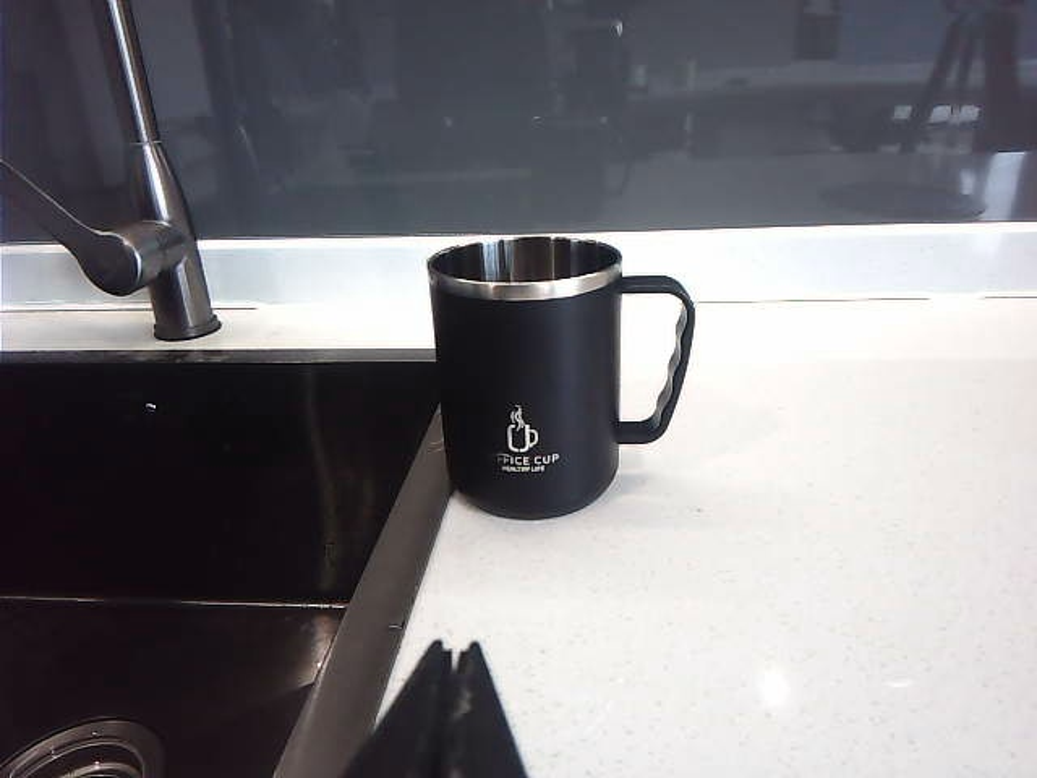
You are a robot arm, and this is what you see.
The mug is approximately 4.3 inches in width.
Of the two, the mug and the drain, the one nearest the camera is the mug.
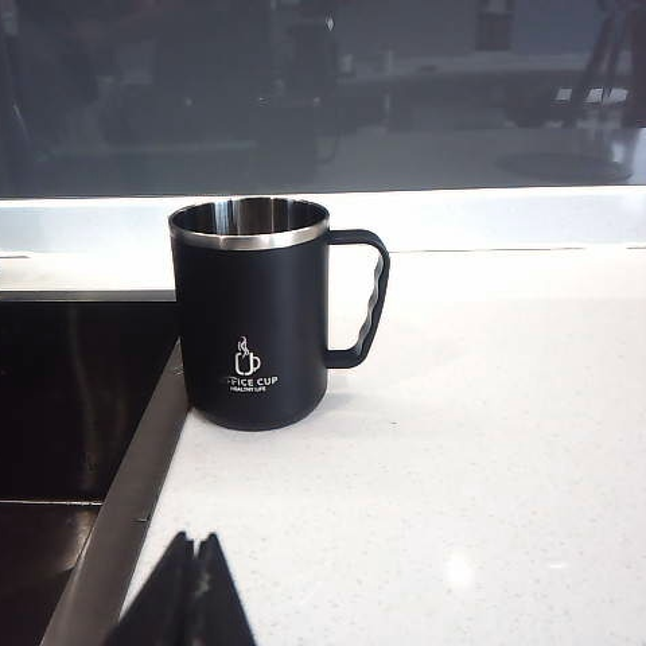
The matte black mug is approximately 4.4 inches in width.
